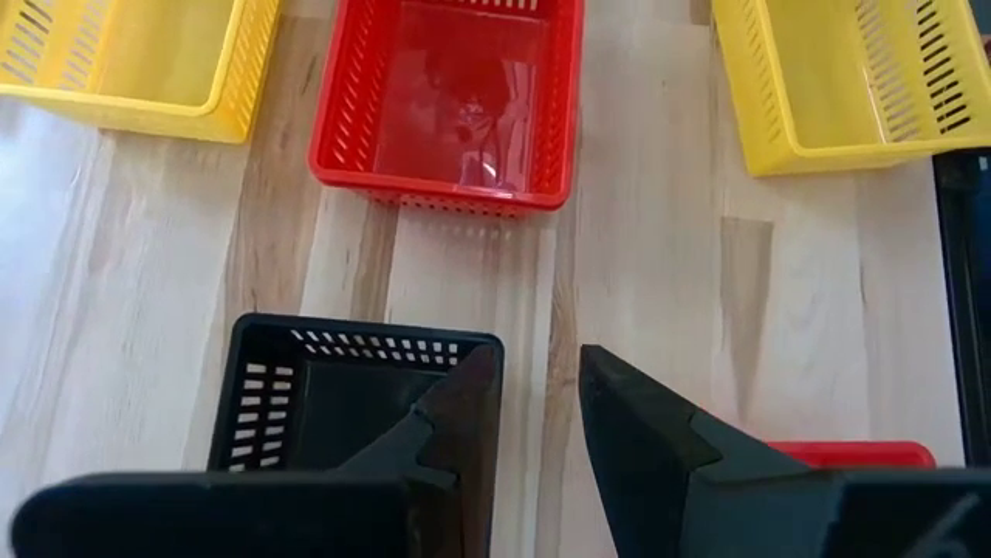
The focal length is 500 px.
The gripper is lined up with the yellow basket at (861, 75) once it moves 22.3 cm to the right and 7.2 cm up.
The z-distance from the camera to the black basket at (329, 378) is 25.8 cm.
In the gripper's frame, the black basket at (329, 378) sits relative to its pointing line, up or down, at 7.9 cm down.
With the gripper as reference, the red basket at (449, 113) sits to the left.
With the gripper as reference, the black basket at (329, 378) sits to the left.
Looking down the gripper's axis, the fingertips are behind the red basket at (449, 113) by 21.3 cm.
In tool coordinates, the vertical delta from the gripper's pointing axis to the red basket at (449, 113) is 4.9 cm up.
